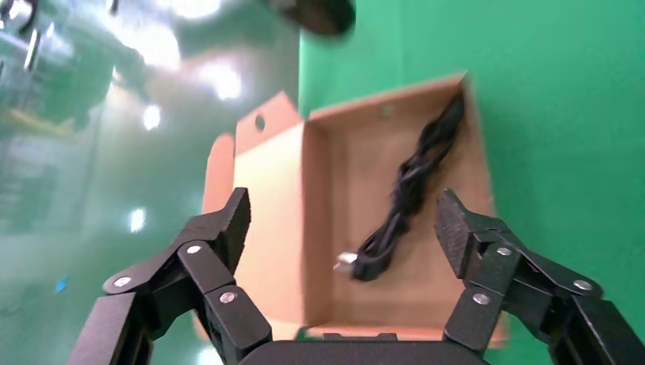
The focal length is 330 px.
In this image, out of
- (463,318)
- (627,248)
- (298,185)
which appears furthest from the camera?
(298,185)

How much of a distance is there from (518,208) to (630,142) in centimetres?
10.2

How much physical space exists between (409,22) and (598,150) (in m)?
0.245

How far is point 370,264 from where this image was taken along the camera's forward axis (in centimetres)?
33.5

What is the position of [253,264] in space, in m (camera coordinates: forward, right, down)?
(0.421, -0.089, 0.099)

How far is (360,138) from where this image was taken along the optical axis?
396 mm

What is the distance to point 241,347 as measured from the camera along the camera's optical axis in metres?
0.076

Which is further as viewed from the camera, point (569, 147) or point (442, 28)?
point (442, 28)

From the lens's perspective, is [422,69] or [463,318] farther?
[422,69]

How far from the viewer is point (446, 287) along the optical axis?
1.046 ft

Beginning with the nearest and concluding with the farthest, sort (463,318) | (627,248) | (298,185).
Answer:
(463,318), (627,248), (298,185)

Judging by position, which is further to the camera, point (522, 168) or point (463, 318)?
point (522, 168)

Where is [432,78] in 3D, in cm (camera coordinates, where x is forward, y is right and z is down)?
(37.4, 12.3, -12.2)

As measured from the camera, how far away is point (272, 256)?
1.303 ft

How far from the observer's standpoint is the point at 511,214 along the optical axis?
0.308 meters

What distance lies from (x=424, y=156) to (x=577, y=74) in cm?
15.7

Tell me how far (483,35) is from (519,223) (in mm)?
205

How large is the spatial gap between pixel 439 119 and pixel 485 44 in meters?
0.099

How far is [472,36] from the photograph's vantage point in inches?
14.21

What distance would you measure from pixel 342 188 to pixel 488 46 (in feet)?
0.724

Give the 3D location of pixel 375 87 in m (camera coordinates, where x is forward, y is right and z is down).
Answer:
(0.407, 0.064, -0.121)

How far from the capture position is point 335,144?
0.410 metres

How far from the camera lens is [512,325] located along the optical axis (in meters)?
0.290
